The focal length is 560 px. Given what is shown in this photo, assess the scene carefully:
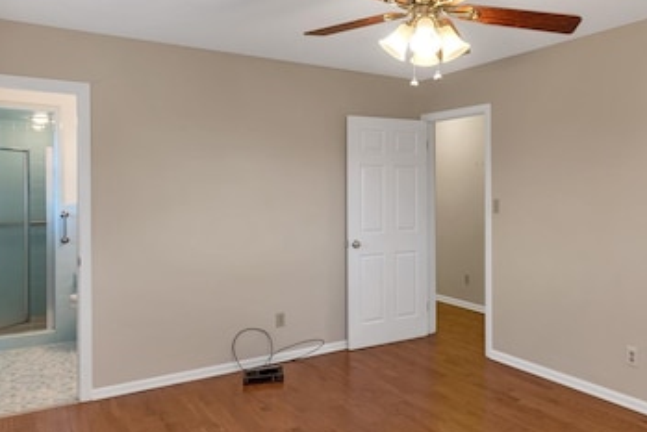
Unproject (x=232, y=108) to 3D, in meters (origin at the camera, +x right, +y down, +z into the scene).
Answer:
(-0.67, -0.84, 4.43)

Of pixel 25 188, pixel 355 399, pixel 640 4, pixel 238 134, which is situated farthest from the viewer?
pixel 25 188

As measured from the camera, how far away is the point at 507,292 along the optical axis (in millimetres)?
4339

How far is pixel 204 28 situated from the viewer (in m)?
3.75

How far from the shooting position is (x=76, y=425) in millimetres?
3681

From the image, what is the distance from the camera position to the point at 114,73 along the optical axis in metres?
4.05

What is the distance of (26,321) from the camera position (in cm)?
582

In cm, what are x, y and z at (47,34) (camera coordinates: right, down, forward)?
(-174, -118, 387)

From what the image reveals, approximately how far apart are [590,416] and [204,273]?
2857 mm

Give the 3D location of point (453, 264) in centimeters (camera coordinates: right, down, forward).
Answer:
(157, 57, 656)

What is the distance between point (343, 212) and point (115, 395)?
215 cm

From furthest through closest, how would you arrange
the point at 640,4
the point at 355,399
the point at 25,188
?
the point at 25,188 > the point at 355,399 > the point at 640,4

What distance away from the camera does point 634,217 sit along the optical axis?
3.29 m

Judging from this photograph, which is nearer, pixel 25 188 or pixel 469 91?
pixel 469 91

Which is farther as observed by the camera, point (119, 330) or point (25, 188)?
point (25, 188)

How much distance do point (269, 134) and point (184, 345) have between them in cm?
172

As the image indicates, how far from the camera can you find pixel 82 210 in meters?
4.01

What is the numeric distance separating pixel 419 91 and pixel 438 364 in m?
2.51

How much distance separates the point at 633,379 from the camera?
3345mm

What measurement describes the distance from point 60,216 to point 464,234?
4.12 metres

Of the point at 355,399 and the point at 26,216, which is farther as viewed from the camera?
the point at 26,216

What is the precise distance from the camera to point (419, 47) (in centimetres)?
218

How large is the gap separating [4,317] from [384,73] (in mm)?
4160
